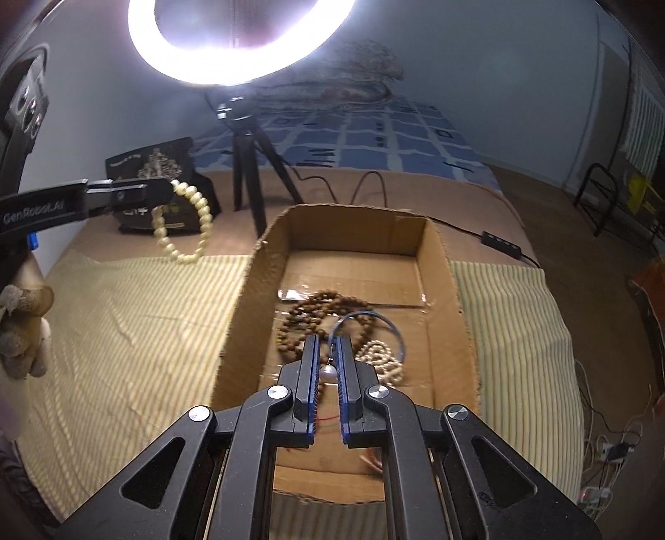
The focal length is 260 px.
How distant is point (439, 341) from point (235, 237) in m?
0.297

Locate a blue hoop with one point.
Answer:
[392, 327]

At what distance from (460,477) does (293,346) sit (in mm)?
190

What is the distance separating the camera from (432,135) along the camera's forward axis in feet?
2.307

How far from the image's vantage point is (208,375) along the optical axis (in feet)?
0.702

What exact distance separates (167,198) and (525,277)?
39.7cm

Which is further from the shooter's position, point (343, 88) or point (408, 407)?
point (343, 88)

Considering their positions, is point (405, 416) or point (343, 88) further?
point (343, 88)

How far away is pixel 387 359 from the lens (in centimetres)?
21.3

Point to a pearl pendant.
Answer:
[328,373]

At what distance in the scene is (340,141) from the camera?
2.038ft

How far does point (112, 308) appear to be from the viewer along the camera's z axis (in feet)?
0.872

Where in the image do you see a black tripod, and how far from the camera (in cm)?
(249, 166), 28.2 cm

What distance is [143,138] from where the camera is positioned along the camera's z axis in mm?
564

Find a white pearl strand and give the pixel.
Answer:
[382, 357]

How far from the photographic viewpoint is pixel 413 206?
1.259ft

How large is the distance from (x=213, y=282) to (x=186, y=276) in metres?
0.045

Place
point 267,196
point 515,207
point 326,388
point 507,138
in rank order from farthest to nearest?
1. point 507,138
2. point 515,207
3. point 267,196
4. point 326,388

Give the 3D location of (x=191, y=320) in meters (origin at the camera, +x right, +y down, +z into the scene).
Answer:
(-0.152, 0.049, 0.256)

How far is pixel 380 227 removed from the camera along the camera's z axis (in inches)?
11.00

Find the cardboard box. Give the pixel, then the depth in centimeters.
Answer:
(245, 299), 20.3 centimeters

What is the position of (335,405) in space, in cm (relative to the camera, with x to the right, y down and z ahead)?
(0.7, 10.6, 19.1)

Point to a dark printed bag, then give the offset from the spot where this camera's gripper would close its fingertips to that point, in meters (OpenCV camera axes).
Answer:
(154,166), offset (-0.270, -0.207, 0.176)
